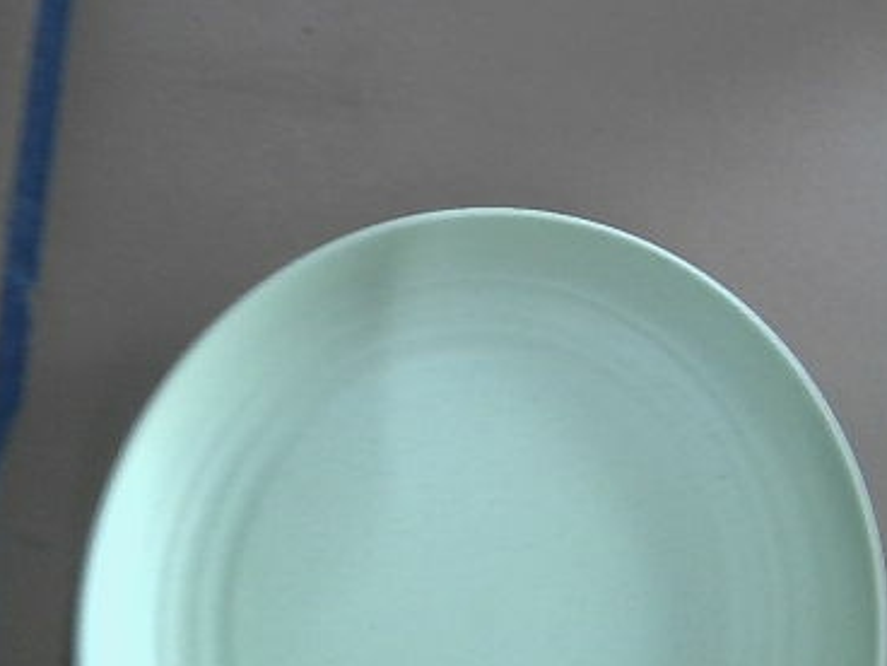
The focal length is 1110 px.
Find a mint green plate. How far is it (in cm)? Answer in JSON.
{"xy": [490, 454], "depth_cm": 32.9}
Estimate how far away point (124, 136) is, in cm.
33.0
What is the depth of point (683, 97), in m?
0.374
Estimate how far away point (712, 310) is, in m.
0.336
